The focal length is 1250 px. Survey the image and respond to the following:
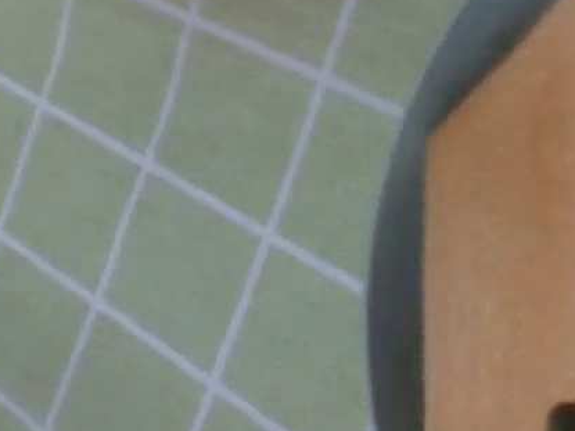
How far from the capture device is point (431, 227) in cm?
23.8

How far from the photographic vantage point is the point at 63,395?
35.0 cm

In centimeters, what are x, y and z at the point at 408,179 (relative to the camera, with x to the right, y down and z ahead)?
(2.5, -0.7, 25.9)

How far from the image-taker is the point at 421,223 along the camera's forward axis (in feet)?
0.853

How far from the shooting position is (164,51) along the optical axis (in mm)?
333

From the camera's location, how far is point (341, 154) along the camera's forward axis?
0.291m

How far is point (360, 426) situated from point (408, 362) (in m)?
0.029

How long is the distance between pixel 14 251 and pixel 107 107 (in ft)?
0.179

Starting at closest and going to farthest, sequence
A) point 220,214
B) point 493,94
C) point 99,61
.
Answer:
point 493,94
point 220,214
point 99,61

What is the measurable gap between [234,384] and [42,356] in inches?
2.90

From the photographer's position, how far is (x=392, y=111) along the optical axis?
11.07 inches

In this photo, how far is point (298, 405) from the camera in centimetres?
29.5

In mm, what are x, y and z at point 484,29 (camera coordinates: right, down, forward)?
(39, -37, 249)

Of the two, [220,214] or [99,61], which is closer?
[220,214]

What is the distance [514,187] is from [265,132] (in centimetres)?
11.7

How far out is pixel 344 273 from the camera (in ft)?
0.945

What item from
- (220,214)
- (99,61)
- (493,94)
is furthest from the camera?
(99,61)

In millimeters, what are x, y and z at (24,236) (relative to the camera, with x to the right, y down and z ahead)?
(-75, 6, 367)

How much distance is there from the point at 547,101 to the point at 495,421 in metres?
0.050

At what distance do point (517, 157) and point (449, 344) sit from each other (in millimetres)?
37

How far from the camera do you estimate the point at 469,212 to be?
0.219 metres
